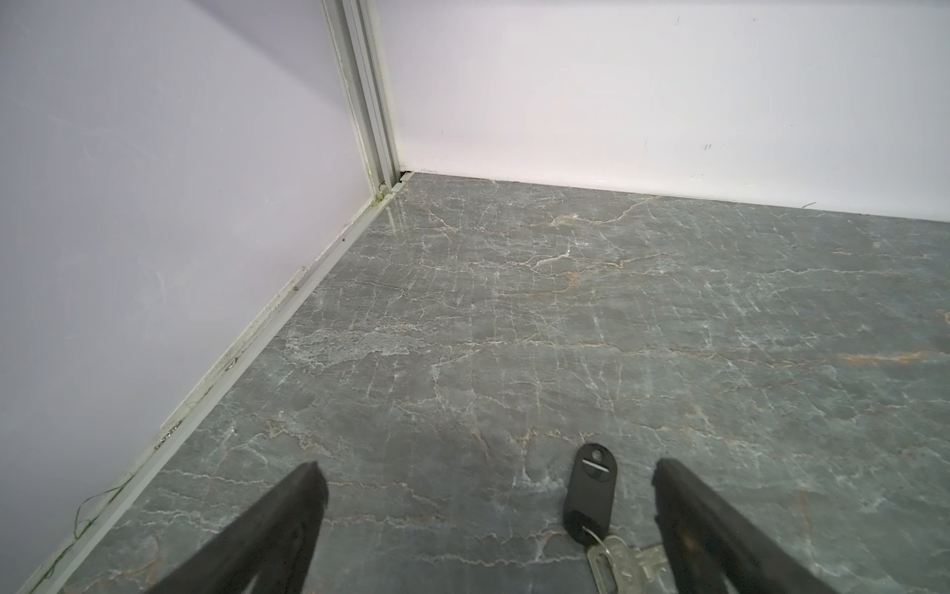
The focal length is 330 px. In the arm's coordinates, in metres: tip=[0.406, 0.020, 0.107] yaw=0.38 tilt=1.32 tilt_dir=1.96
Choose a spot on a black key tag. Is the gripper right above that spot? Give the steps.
Black key tag: pixel (589, 504)
Going straight down, the gripper lands at: (484, 572)
Error right in the picture ~ 0.055 m
Error up in the picture ~ 0.024 m
Picture right, in the arm's axes = (cos(yaw), sin(yaw)) = (cos(0.38), sin(0.38)) = (0.929, 0.371)
Picture up, in the arm's axes = (-sin(yaw), cos(yaw)) = (-0.371, 0.929)
Move = error right * picture right + error up * picture up = 0.055 * (0.929, 0.371) + 0.024 * (-0.371, 0.929) = (0.042, 0.043) m
Target = tip + move = (0.406, 0.020) + (0.042, 0.043) = (0.448, 0.063) m
Length of the move = sqrt(0.042**2 + 0.043**2) = 0.060 m
Lined up (within 0.02 m)? 0.060 >= 0.02, so no
